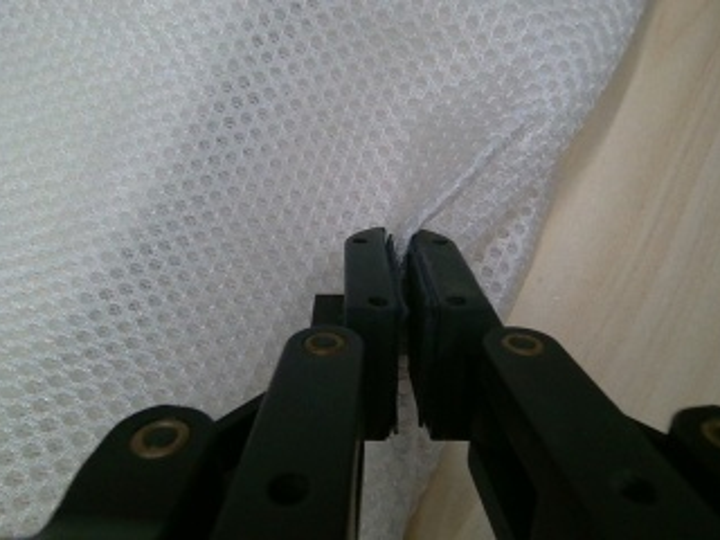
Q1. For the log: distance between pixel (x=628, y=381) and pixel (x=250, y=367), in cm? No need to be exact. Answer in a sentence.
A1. Pixel (x=250, y=367) lies at a distance from pixel (x=628, y=381) of about 9 cm.

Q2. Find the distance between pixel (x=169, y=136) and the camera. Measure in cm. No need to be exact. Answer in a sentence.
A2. Pixel (x=169, y=136) appears at a camera distance of 12 cm.

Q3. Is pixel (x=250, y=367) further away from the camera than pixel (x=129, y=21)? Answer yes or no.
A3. no

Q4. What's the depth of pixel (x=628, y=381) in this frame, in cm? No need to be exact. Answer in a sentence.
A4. The camera sees pixel (x=628, y=381) at a depth of 12 cm.

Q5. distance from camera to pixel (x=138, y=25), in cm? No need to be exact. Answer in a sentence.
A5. The scene depth at pixel (x=138, y=25) is 13 cm.

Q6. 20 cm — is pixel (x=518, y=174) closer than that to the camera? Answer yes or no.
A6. yes

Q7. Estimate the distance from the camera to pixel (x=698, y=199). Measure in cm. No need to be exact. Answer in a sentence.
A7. Looking through the camera, pixel (x=698, y=199) is about 12 cm away.

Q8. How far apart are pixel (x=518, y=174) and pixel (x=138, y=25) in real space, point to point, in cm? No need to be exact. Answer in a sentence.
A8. The segment joining pixel (x=518, y=174) and pixel (x=138, y=25) has a length of 10 cm.

